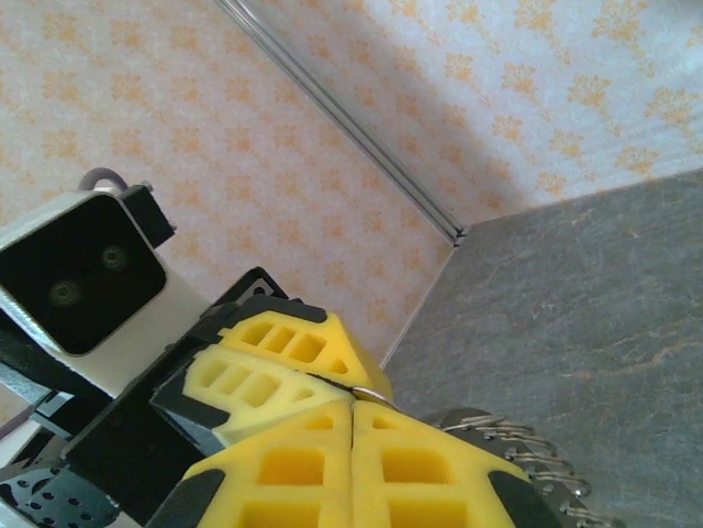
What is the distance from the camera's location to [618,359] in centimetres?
44.9

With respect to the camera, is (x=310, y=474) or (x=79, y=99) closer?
(x=310, y=474)

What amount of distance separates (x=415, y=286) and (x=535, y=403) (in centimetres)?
47.4

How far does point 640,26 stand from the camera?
467 mm

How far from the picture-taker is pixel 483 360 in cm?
60.5

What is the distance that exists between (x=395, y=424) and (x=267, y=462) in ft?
0.079

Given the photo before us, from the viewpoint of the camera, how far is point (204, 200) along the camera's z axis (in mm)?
766

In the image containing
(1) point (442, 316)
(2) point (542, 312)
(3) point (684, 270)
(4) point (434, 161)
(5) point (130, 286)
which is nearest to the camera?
(5) point (130, 286)

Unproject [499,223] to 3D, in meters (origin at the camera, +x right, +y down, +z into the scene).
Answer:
(0.279, -0.071, 0.834)

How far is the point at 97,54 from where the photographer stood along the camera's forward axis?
70.8 cm

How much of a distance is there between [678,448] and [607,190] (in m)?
0.412

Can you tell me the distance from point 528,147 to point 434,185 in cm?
25.3

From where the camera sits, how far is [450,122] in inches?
29.39

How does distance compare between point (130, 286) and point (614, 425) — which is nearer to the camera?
point (130, 286)

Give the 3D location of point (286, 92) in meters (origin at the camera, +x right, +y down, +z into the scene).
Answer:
(-0.138, -0.331, 0.847)

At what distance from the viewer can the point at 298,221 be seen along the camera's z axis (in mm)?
841

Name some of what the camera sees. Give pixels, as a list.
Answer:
- keyring (372, 393)

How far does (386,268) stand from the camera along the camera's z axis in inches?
36.15
